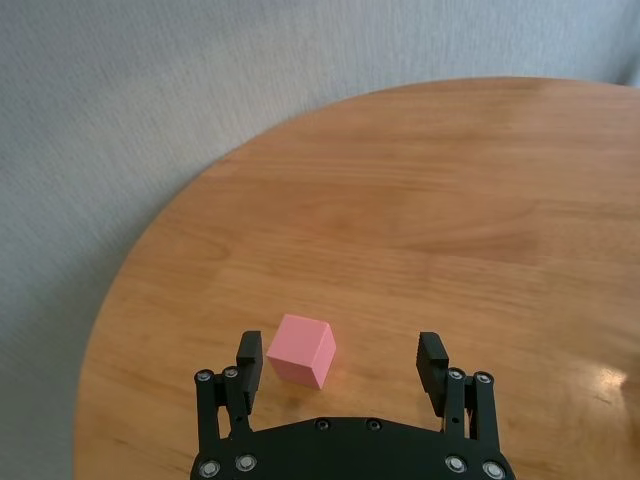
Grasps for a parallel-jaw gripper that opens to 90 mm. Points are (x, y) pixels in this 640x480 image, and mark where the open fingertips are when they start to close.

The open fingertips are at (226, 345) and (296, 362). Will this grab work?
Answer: No

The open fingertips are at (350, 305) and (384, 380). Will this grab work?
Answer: No

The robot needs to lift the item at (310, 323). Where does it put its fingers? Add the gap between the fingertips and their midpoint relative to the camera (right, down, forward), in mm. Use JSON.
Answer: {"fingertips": [[253, 350], [360, 377]], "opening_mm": 75, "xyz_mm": [-7, 76, 248]}

